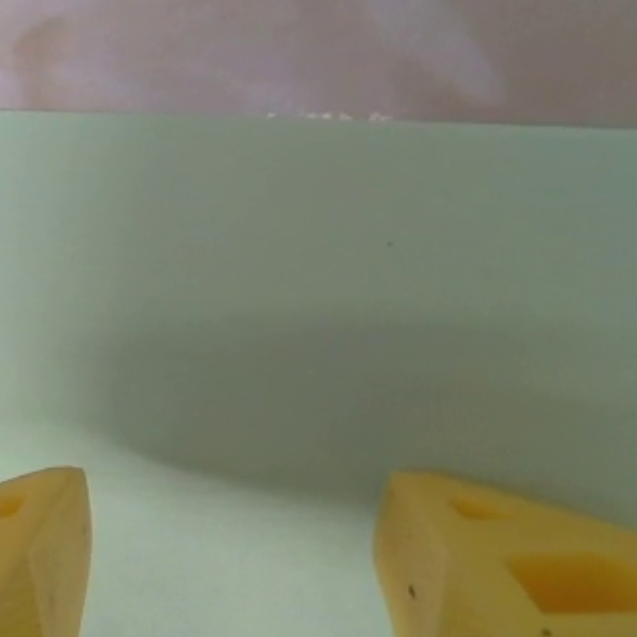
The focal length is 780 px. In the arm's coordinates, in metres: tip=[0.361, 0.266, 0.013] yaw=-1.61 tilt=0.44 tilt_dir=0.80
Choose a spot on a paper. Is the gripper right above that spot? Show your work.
Paper: at (251, 316)
Going straight down, the gripper lands at: (253, 488)
Offset right in the image ≈ 0.000 m
Offset up in the image ≈ 0.023 m
Image right, in the arm's axes = (cos(yaw), sin(yaw)) = (cos(-1.61), sin(-1.61)) = (-0.039, -0.999)
Image up, in the arm's axes = (-sin(yaw), cos(yaw)) = (0.999, -0.039)
Move = offset right × image right + offset up × image up = 0.000 × (-0.039, -0.999) + 0.023 × (0.999, -0.039) = (0.023, -0.001) m
Target = tip + move = (0.361, 0.266) + (0.023, -0.001) = (0.384, 0.265) m
Length of the move = √(0.023² + (-0.001)²) = 0.023 m
Lined up (within 0.02 m)? 0.023 ≥ 0.02, so no
